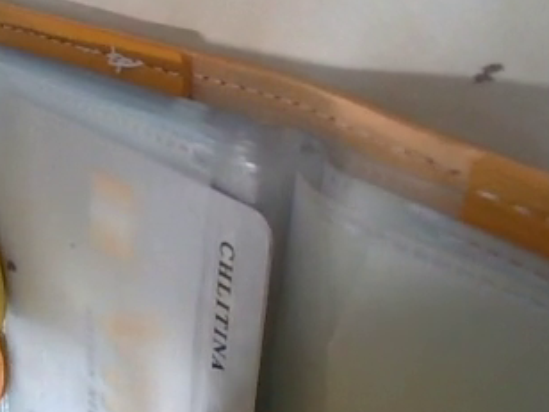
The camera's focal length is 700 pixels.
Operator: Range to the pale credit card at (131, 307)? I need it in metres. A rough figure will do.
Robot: 0.10m
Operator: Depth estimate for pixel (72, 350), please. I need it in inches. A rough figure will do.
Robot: 4in
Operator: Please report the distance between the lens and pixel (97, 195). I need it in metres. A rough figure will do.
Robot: 0.10m
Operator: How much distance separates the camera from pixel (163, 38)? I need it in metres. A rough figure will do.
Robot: 0.10m
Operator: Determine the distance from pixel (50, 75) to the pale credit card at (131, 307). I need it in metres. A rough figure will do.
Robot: 0.03m
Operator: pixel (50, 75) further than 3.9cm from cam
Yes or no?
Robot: Yes
